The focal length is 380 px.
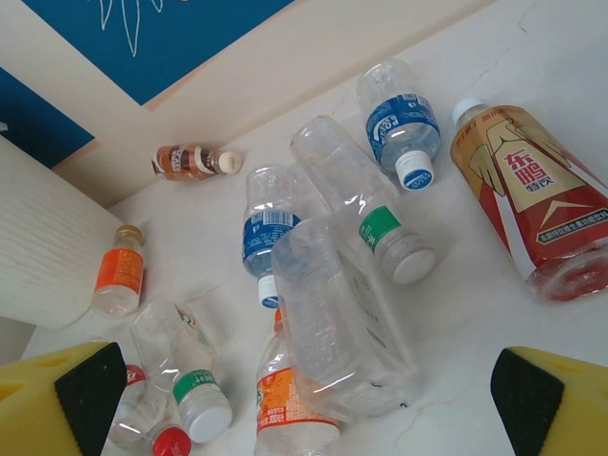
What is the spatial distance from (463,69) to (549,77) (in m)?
0.093

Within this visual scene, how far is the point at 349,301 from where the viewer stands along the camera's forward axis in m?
0.250

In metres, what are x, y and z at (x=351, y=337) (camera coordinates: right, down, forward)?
(0.029, 0.067, 0.229)

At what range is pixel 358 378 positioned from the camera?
0.217 m

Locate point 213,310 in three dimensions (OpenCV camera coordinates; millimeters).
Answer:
(-105, 96, 437)

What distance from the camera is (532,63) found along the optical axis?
369mm

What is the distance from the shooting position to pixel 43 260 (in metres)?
0.516

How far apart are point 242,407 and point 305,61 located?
0.441m

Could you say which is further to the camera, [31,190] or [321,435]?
[31,190]

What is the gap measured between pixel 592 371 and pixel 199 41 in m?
0.555

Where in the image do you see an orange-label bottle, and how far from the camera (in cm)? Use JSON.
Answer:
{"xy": [286, 416], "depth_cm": 25.5}

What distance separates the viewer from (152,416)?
0.351 m

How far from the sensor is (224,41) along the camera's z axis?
508 millimetres

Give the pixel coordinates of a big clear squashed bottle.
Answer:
[334, 325]

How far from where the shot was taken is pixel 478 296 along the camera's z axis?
281 millimetres

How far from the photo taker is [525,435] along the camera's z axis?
83mm

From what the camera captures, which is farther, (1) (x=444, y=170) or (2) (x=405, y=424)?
(1) (x=444, y=170)

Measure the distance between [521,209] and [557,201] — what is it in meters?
0.019

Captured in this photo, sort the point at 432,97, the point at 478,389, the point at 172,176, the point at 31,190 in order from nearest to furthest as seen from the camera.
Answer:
the point at 478,389 < the point at 432,97 < the point at 31,190 < the point at 172,176
